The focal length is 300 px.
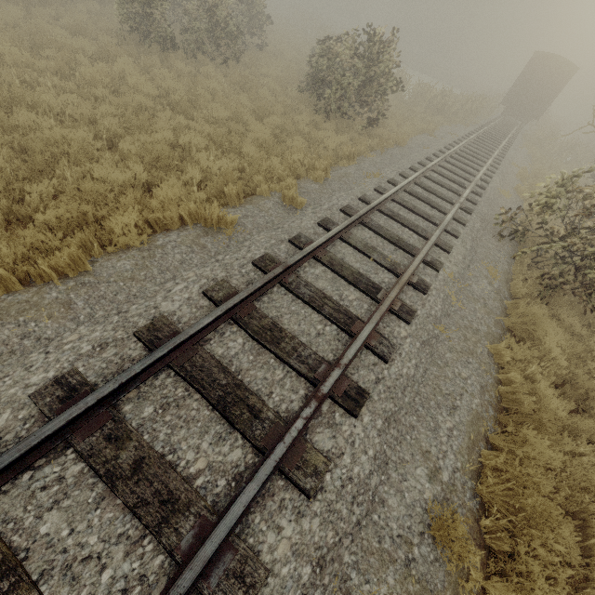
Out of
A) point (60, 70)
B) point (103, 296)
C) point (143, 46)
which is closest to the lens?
point (103, 296)

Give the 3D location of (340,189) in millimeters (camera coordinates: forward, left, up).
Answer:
(7836, -1139, 2853)

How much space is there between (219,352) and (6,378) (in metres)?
1.92

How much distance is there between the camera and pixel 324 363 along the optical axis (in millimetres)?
3723

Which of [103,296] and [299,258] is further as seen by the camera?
[299,258]

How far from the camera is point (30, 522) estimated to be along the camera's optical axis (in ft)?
7.07

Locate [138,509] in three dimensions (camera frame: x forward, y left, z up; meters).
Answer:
(2.32, 1.24, -1.66)

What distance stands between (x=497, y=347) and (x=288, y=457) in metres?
4.33

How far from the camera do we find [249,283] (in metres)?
4.39

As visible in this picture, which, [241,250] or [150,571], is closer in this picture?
[150,571]

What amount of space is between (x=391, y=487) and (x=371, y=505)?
32 cm

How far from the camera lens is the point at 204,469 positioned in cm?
268

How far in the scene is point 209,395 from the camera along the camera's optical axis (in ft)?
10.1

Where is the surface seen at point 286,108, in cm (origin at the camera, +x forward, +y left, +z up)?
(1131, 41, 719)

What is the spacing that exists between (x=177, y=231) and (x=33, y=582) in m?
4.32

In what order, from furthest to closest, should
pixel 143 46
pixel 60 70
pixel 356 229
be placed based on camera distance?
pixel 143 46
pixel 60 70
pixel 356 229

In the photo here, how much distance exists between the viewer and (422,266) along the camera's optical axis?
20.0 feet

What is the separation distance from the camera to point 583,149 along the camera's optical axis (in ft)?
75.2

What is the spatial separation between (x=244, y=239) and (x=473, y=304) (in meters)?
4.68

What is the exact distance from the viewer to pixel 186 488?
8.19 ft

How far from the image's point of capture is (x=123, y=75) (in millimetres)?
9602

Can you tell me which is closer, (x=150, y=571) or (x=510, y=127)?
(x=150, y=571)
